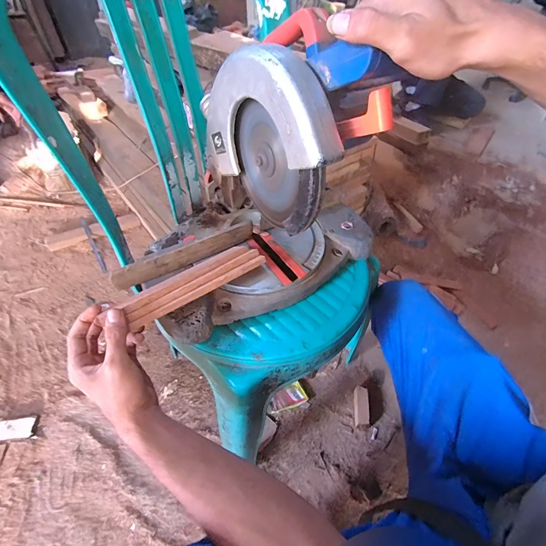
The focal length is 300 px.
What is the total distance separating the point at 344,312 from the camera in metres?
0.48

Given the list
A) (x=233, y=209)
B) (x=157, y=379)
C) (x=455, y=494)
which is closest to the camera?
(x=455, y=494)

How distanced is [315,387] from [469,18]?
0.82m

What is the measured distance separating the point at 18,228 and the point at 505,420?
1844 millimetres

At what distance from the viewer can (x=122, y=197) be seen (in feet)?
5.10

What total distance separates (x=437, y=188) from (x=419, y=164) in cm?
31.1

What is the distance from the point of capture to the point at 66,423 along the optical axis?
2.672 feet

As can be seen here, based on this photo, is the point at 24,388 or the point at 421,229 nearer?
the point at 24,388

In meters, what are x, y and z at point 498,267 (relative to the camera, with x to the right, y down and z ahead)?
(0.955, -0.023, 1.275)

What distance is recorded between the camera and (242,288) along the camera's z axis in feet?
1.46

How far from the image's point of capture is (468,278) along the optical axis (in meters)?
1.22

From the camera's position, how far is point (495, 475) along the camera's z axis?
422mm

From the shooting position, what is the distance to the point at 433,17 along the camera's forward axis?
8.68 inches

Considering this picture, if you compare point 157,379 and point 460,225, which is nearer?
point 157,379

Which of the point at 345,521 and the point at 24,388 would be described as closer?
the point at 345,521

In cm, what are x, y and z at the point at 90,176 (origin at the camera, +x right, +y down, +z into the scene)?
(-23.9, -12.6, 39.4)

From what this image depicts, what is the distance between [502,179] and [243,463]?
2.18 meters

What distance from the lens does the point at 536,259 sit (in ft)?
4.40

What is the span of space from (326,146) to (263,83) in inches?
3.80

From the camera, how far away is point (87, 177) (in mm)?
389

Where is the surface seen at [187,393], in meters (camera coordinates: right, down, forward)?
(-0.240, 0.339, 0.850)

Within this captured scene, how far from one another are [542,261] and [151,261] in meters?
1.63

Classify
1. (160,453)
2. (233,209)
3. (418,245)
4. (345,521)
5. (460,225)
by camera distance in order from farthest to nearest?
(460,225), (418,245), (345,521), (233,209), (160,453)
